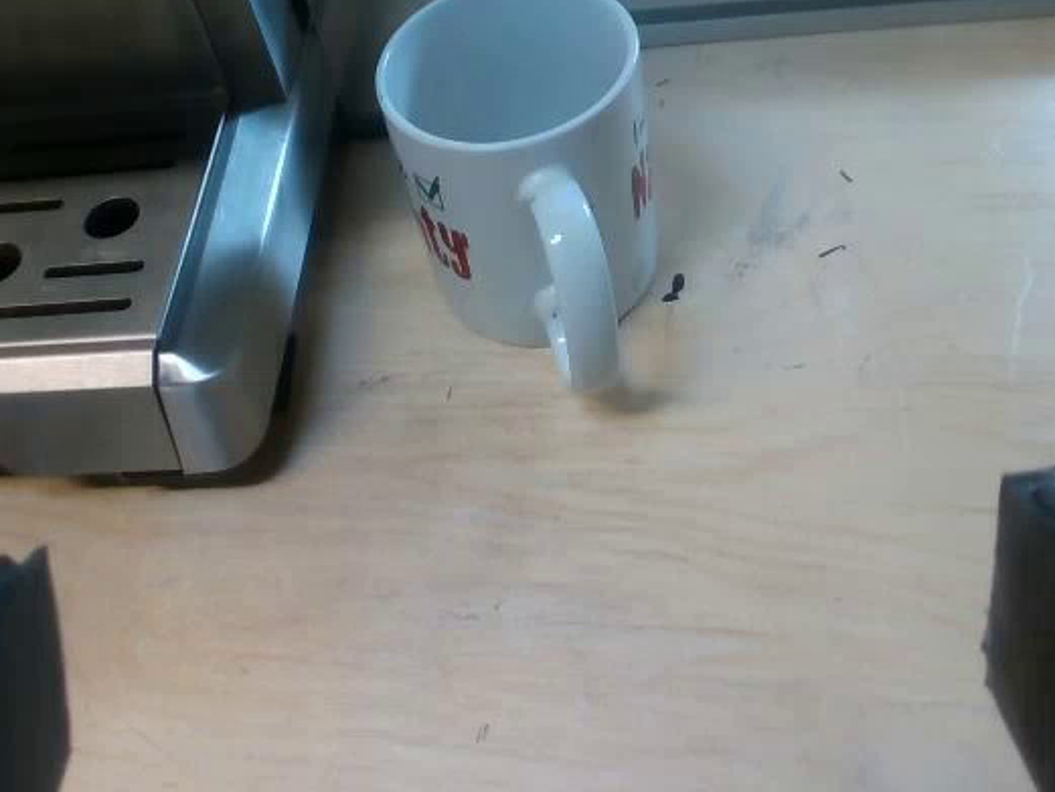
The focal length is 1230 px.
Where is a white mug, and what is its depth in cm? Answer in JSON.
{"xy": [519, 154], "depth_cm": 35.0}
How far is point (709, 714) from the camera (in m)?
0.334
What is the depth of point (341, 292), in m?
0.456
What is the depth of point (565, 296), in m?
0.348
